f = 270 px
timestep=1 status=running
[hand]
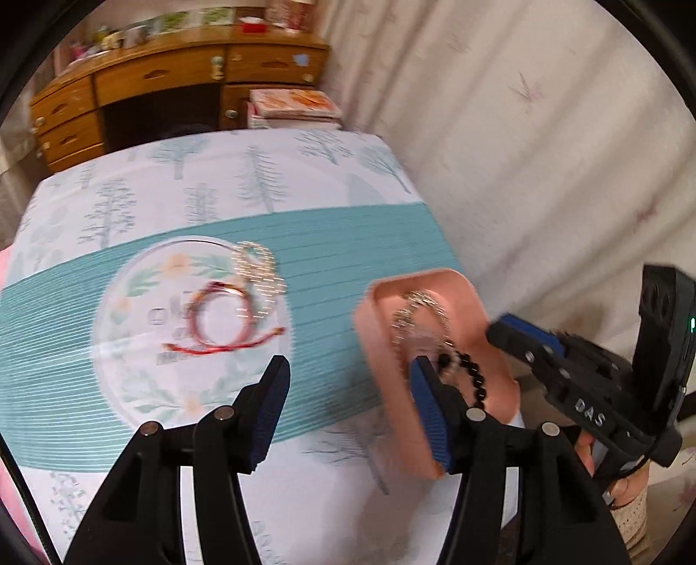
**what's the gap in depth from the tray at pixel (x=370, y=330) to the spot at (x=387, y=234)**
9.9 cm.

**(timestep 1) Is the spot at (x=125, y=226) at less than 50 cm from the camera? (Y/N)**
Y.

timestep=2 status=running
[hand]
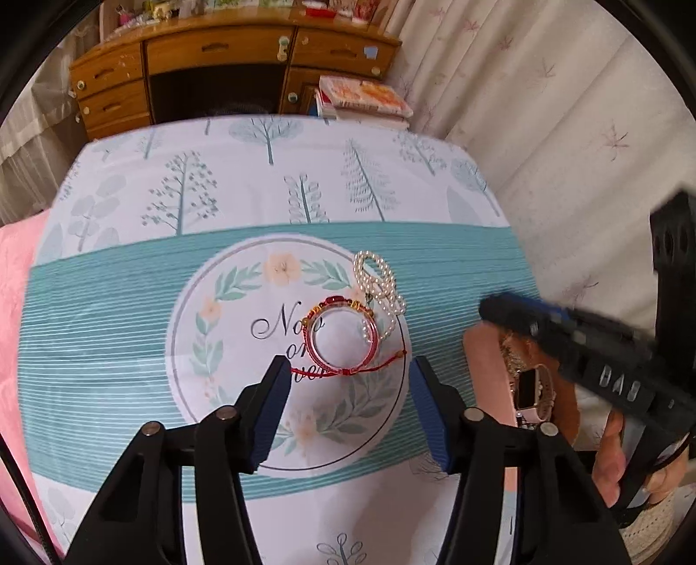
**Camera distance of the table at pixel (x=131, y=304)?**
17.3 cm.

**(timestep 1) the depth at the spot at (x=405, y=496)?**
19.3 cm.

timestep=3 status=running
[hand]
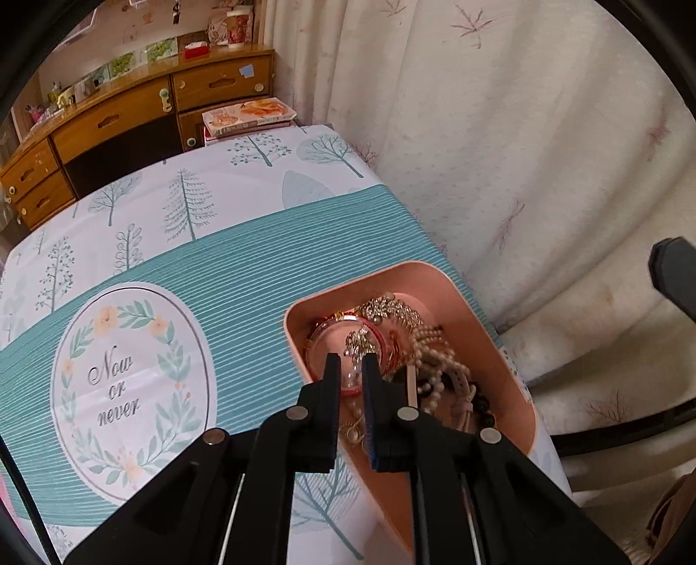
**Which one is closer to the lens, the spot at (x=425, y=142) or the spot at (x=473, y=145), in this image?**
The spot at (x=473, y=145).

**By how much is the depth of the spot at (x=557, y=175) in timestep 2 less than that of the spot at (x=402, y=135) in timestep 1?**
22.4 cm.

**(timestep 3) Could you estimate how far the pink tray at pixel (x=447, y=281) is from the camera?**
19.5 cm.

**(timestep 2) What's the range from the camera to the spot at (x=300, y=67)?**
62.8 cm.

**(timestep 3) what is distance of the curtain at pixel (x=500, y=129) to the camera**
22.6 cm.

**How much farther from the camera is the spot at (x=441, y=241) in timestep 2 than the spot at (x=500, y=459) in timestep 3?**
23.7 cm.

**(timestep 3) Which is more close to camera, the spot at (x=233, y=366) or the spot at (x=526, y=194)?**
The spot at (x=233, y=366).

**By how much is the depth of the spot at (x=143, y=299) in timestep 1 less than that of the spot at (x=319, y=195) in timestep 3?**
8.4 cm.

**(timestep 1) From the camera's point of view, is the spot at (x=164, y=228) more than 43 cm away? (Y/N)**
N.

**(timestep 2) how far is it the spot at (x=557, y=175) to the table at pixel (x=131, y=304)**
57.0 cm.

